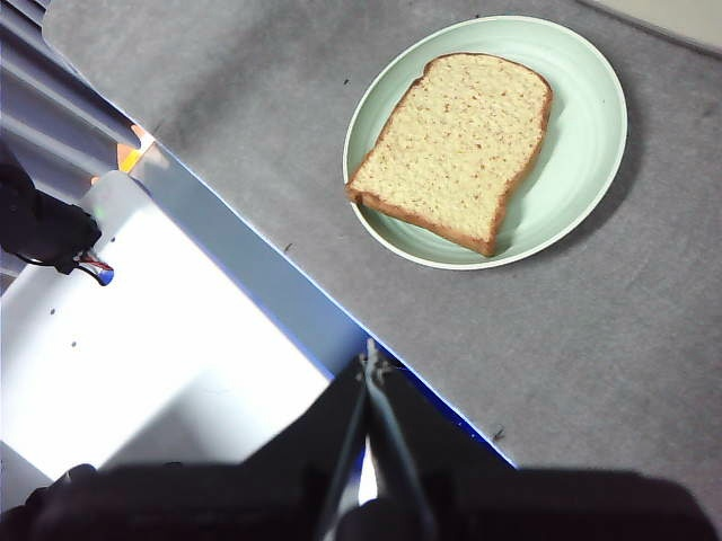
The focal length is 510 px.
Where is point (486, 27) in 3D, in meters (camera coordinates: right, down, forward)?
(0.089, -0.184, 0.390)

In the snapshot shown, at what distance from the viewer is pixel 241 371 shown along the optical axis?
1.395 feet

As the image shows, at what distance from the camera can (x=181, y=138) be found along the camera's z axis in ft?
1.645

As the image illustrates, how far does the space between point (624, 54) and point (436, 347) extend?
24.6 cm

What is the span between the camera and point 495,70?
0.370 meters

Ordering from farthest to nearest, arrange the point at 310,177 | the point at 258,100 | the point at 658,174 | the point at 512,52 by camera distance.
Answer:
1. the point at 258,100
2. the point at 310,177
3. the point at 512,52
4. the point at 658,174

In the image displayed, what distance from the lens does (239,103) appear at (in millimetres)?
487

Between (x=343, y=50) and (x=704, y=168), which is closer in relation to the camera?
(x=704, y=168)

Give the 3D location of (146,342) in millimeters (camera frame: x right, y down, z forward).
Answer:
(-202, 66, 461)

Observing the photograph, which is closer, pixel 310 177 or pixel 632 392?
pixel 632 392

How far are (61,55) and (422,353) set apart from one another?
0.588m

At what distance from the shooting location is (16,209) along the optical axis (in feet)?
1.422

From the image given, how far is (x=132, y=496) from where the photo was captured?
0.174ft

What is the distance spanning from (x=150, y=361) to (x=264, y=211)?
16.8 cm

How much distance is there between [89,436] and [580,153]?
467 millimetres

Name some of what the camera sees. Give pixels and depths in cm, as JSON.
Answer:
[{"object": "white base panel", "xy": [147, 327], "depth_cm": 46.6}, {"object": "plate", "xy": [587, 135], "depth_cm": 34.8}]

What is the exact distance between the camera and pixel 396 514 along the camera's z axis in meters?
0.090

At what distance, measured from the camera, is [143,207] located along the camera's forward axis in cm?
51.8
